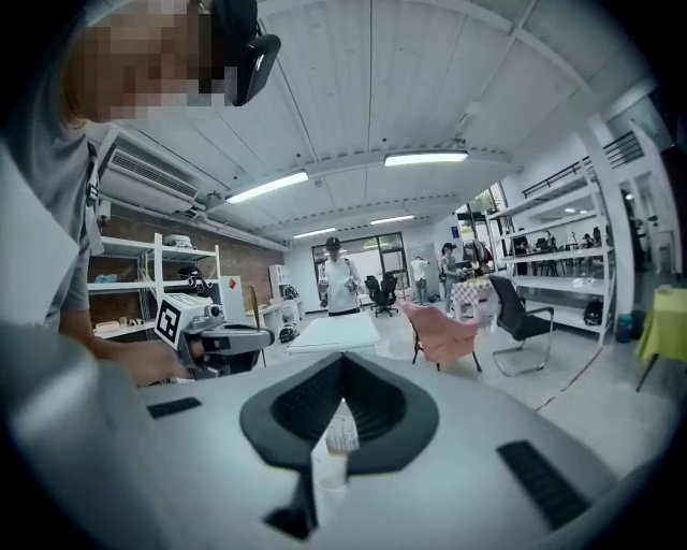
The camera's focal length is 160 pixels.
Give the depth of pixel (340, 312) relative to the camera. Measure in metres.
The camera is 1.70 m from pixel (340, 312).
Give the depth of pixel (485, 198) relative to the camera. Measure in metres.
The camera is 4.88 m from pixel (485, 198).
Give the depth of pixel (259, 148) relative to the camera. Measure in metres.
The camera is 1.50 m from pixel (259, 148).
Give the depth of pixel (304, 275) relative to the camera. Measure in metres.
The camera is 5.01 m from pixel (304, 275).
Give the depth of pixel (426, 252) relative to the camera. Measure in metres.
The camera is 4.78 m from pixel (426, 252).
